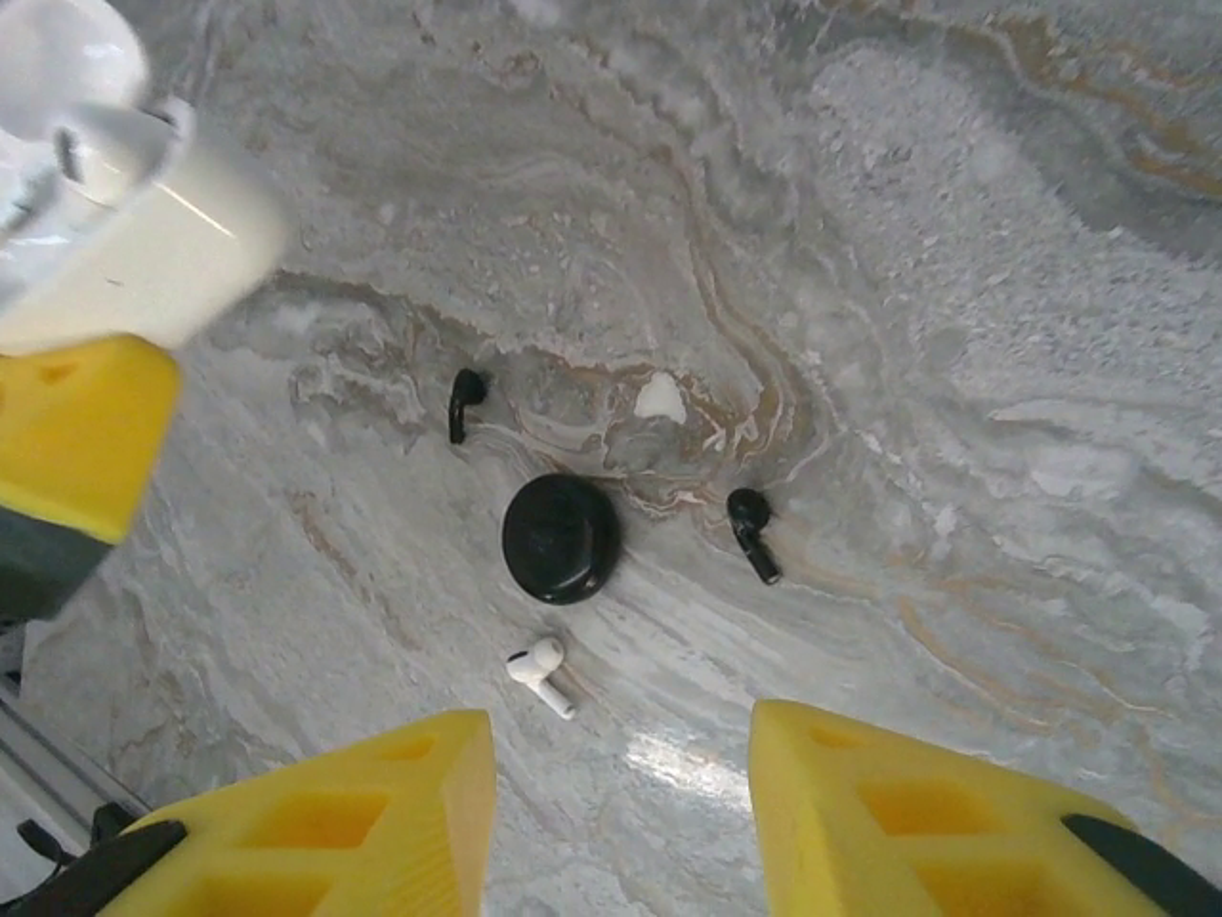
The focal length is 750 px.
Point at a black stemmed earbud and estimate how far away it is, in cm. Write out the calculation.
Position in the image: (463, 402)
Edges: (452, 441), (476, 371)
Size in pixels = √((476 - 452)² + (441 - 371)²) = 74 px
Physical size ≈ 3.2 cm
Depth = focal length × physical size / size in pixels = 750 × 3.2 / 74 = 32.4 cm
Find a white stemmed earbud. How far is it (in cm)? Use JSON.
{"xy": [539, 673], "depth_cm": 28.6}
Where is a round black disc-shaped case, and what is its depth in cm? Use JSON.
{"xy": [558, 541], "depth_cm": 27.3}
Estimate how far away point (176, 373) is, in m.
0.148
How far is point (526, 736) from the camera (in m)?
0.302
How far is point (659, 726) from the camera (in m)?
0.270
